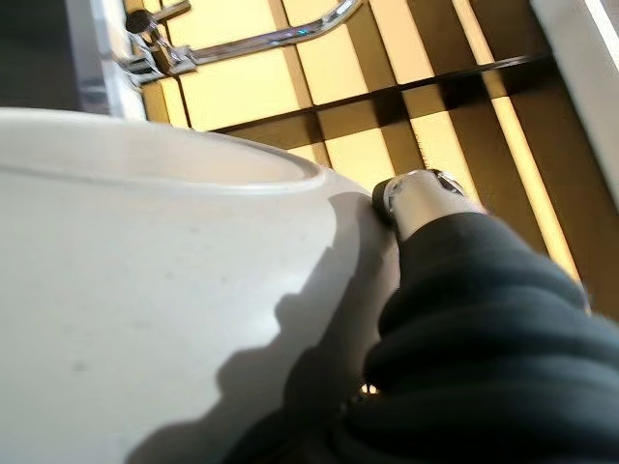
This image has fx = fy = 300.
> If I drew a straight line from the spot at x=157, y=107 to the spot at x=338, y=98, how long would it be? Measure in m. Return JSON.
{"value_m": 0.305}
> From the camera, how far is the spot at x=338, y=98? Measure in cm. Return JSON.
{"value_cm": 52.9}
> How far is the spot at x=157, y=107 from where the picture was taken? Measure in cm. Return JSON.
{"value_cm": 49.0}
